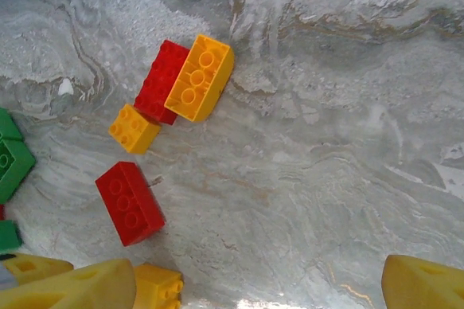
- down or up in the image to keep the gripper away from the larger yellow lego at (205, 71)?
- down
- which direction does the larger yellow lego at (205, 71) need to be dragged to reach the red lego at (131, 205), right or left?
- left
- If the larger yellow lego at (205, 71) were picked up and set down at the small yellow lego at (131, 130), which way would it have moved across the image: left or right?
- left
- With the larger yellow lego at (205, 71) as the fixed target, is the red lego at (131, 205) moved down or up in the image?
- up
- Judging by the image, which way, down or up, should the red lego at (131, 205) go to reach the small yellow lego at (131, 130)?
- up
